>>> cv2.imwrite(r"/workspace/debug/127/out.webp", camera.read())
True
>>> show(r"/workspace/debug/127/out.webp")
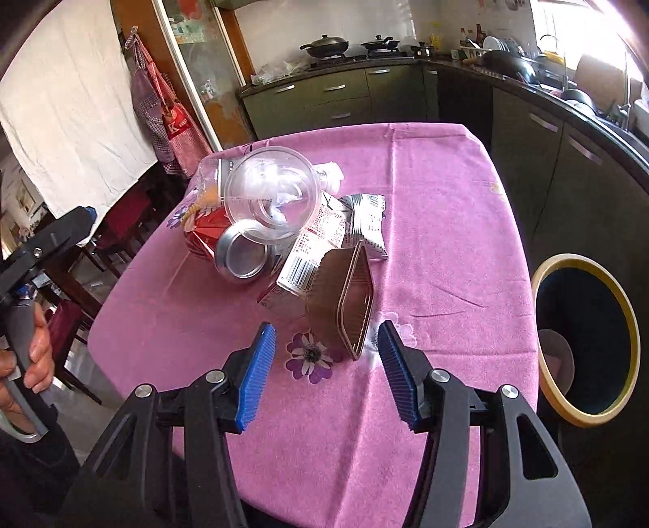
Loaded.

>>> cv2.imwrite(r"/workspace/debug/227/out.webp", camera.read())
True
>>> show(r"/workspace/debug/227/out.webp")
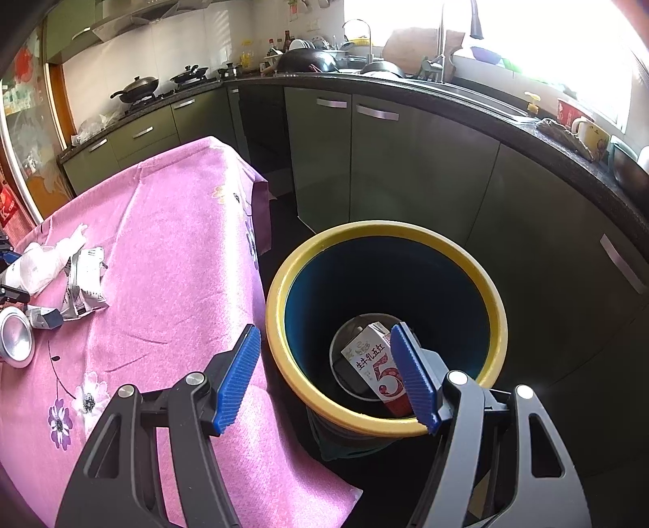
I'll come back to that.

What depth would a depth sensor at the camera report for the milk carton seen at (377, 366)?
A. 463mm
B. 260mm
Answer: B
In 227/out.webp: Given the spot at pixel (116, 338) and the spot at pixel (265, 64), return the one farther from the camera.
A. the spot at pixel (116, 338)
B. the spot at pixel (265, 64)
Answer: B
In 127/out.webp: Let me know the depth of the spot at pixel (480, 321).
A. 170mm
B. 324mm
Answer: A
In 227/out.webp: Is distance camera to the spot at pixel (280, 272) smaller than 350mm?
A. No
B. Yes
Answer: B
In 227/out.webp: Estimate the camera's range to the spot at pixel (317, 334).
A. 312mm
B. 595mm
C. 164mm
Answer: A
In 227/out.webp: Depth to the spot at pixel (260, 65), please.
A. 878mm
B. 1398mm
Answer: B
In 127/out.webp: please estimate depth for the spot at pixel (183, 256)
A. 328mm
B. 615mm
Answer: A
